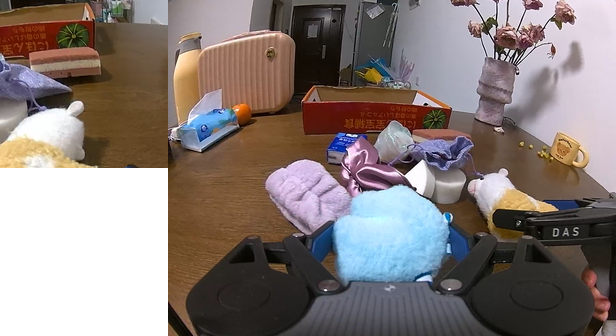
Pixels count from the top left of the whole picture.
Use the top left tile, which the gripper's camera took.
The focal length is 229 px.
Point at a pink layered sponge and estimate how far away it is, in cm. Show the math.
Location: (64, 63)
Edge pixels: (30, 65), (99, 60)
Span in pixels = sqrt((99 - 30)**2 + (65 - 60)**2) = 69 px
Actual span ~ 9.7 cm
Distance = focal length * actual span / span in pixels = 229 * 9.7 / 69 = 32.2 cm
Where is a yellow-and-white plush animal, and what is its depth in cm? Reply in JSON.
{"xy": [49, 167], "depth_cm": 13.3}
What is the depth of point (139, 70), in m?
0.351
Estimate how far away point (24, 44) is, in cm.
40.6
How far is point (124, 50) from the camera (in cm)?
43.2
